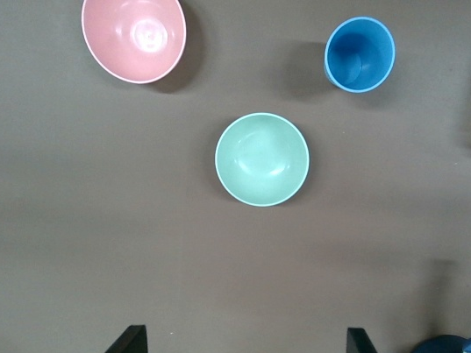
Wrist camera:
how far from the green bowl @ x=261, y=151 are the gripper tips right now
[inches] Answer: Something like 16 inches.
